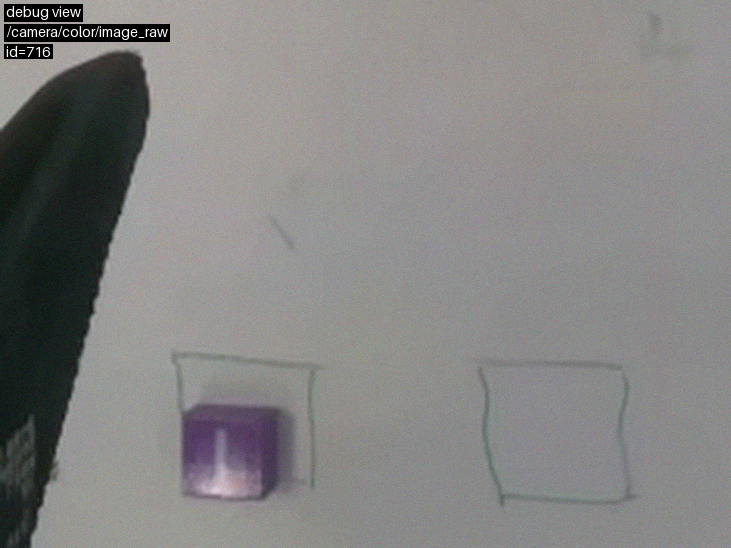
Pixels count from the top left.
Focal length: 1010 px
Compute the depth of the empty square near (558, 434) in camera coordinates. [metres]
0.34
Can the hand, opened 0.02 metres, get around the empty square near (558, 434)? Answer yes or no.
no
